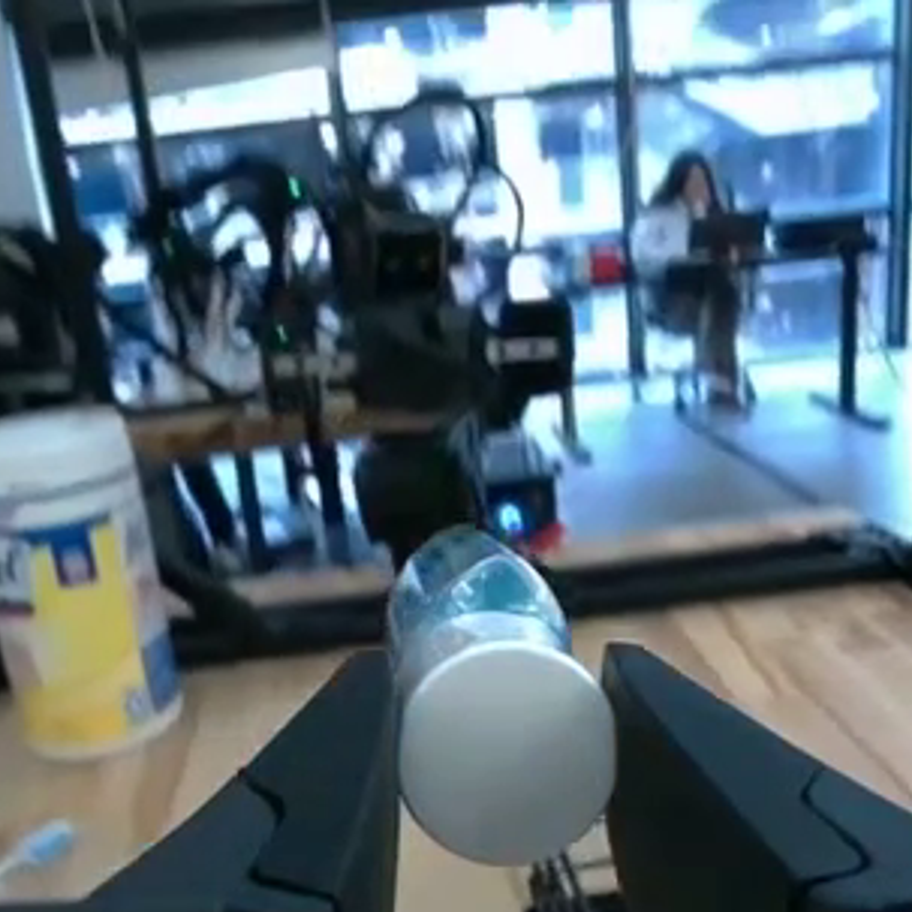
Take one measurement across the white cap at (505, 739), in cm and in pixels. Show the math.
True size ~ 2.2 cm
Opposite edges: (505, 642), (505, 865)
Size in pixels = 865 - 642 = 223 px
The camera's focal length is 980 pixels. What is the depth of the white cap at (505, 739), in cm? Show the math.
Depth = focal length * true size / size in pixels = 980 * 2.2 / 223 = 9.7 cm
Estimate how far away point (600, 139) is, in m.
4.550
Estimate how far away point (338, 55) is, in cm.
434.6
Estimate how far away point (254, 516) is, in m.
3.051
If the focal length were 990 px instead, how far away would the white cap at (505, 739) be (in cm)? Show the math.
Depth = focal length * true size / size in pixels = 990 * 2.2 / 223 = 9.8 cm
